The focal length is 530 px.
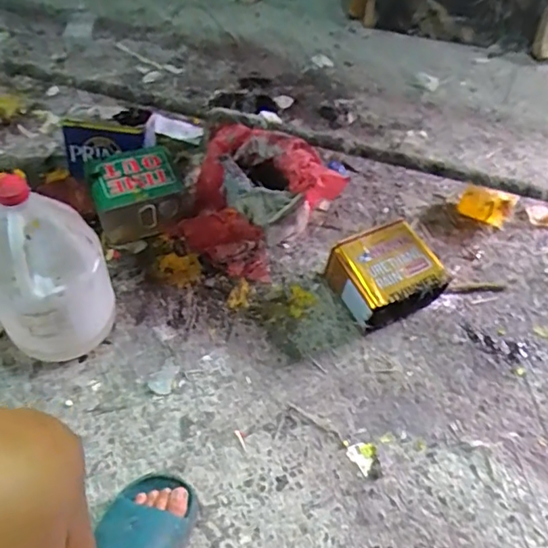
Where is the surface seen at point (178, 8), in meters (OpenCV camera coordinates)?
(-0.365, -1.012, 2.038)

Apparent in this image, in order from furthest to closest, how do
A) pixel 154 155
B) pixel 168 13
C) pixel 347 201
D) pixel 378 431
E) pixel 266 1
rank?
pixel 168 13 > pixel 266 1 > pixel 347 201 > pixel 154 155 > pixel 378 431

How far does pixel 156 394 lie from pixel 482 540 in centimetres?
53.2

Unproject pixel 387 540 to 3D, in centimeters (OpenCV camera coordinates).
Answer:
(16.0, 37.8, 75.7)

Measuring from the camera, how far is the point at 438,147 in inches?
52.07

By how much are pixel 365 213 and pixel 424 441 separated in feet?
1.608

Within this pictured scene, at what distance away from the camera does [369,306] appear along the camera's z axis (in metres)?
0.893

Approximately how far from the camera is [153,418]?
83.6cm

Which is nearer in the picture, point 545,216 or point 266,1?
point 545,216

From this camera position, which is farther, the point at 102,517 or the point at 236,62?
the point at 236,62

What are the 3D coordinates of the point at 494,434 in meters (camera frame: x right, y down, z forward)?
(0.359, 0.260, 0.868)

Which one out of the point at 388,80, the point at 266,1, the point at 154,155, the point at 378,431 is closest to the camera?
the point at 378,431

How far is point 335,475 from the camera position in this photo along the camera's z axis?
2.646 ft

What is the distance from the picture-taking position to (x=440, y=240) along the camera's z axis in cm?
112.7

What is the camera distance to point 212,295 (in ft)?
3.222

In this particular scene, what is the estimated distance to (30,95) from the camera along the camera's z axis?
134.2 cm

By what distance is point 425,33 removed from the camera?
1.690m

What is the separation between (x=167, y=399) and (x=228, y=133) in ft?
1.686

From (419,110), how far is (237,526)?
112.1 centimetres

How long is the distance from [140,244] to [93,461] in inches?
16.56

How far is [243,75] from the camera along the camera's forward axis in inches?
57.63

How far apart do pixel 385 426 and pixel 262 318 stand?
279 mm

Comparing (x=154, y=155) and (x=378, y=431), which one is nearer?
(x=378, y=431)
